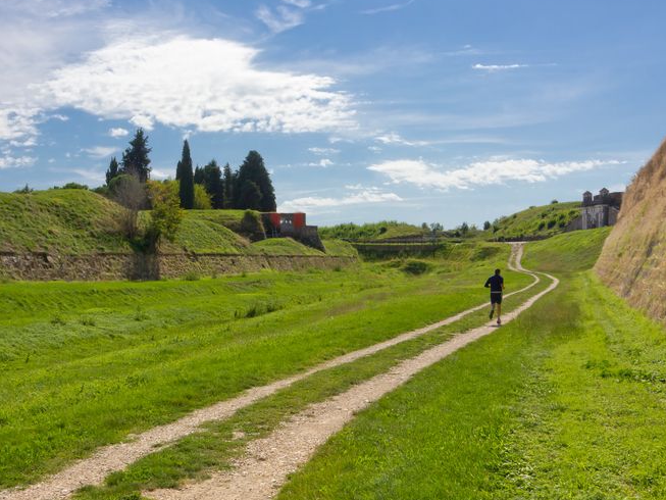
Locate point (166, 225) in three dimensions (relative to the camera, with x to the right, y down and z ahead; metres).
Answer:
(-16.02, -2.40, 57.50)

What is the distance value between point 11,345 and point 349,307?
18.1 meters

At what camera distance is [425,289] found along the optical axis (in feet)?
164

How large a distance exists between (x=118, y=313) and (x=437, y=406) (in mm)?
23413

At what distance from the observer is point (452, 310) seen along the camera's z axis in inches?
1248

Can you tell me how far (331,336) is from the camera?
22.6m

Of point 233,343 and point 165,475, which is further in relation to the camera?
point 233,343

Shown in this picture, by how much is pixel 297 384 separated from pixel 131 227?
143 feet

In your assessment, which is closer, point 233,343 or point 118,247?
point 233,343

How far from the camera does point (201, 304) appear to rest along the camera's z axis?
3677 centimetres

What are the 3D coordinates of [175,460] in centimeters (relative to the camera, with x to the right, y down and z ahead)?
(-246, 330, 940)

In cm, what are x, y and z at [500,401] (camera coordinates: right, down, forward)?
(340, 308, 1224)

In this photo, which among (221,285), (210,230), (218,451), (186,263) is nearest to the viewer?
(218,451)

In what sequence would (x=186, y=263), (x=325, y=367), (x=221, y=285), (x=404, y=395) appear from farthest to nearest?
1. (x=186, y=263)
2. (x=221, y=285)
3. (x=325, y=367)
4. (x=404, y=395)

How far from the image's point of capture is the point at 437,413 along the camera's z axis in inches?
456

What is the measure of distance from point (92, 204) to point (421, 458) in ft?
177

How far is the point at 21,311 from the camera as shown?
30.1m

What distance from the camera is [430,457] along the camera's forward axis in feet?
29.4

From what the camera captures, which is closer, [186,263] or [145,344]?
[145,344]

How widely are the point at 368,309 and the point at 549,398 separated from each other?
65.1ft

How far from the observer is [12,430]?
35.9 ft

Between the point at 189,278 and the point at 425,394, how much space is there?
1661 inches

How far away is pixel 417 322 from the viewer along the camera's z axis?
88.0ft
